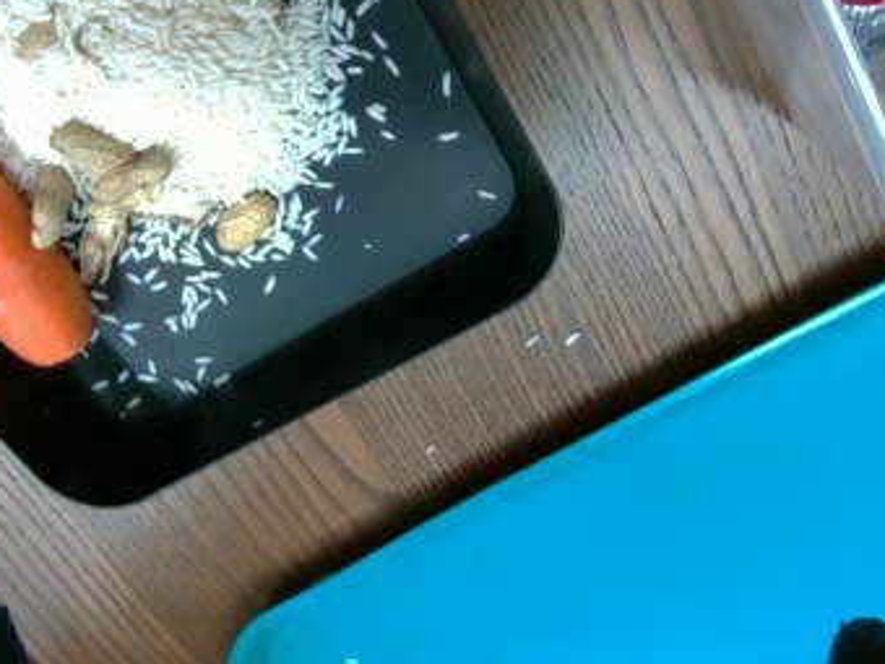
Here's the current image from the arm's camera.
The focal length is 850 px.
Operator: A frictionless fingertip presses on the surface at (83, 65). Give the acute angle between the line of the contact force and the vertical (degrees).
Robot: 4
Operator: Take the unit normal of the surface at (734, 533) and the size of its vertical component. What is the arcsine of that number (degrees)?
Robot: 90
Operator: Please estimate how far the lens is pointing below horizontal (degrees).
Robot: 65
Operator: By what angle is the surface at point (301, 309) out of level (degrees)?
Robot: 1
